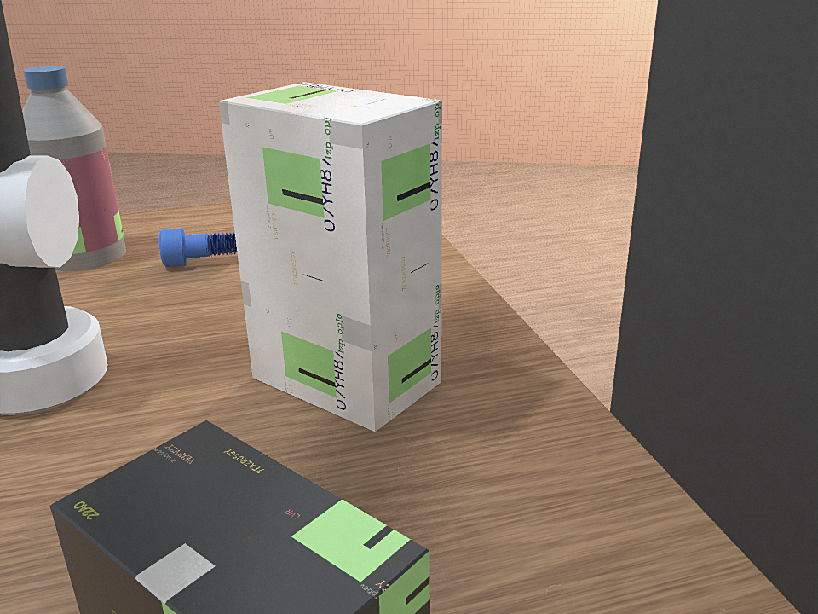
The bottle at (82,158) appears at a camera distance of 61 centimeters.
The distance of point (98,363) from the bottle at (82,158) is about 21 centimeters.
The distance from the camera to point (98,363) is 47 centimeters.
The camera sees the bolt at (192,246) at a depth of 63 centimeters.
